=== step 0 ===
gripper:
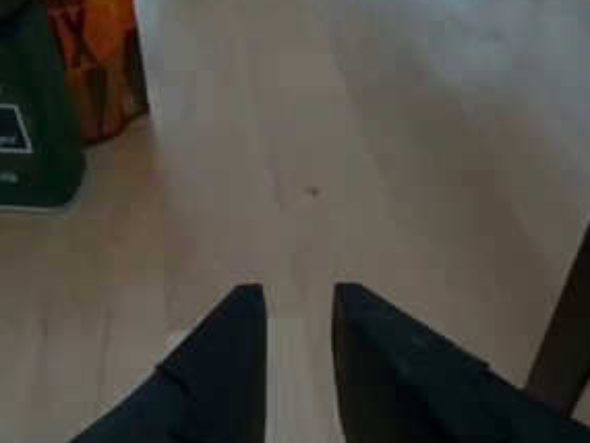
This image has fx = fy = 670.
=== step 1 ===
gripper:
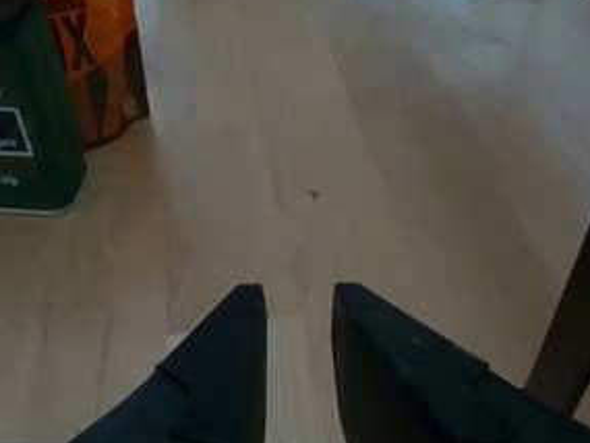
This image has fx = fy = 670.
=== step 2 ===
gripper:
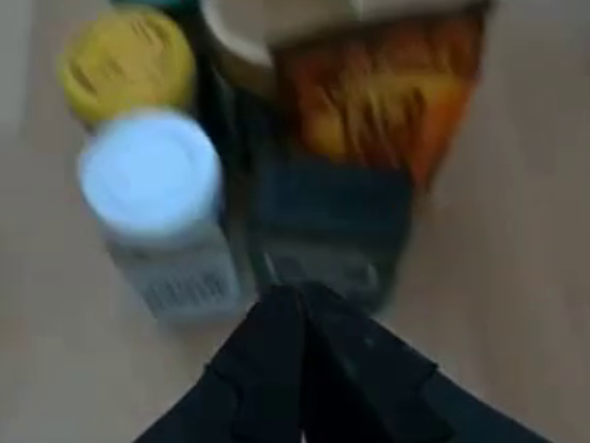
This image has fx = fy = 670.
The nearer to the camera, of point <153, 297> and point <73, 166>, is point <153, 297>.
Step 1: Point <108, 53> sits 27.3 centimetres from the camera.
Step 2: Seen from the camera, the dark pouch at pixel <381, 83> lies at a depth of 25.1 centimetres.
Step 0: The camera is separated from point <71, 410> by 19.8 centimetres.
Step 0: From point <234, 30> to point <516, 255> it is 20.0 centimetres.
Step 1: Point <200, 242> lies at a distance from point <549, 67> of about 19.9 centimetres.
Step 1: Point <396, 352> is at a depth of 8.0 centimetres.
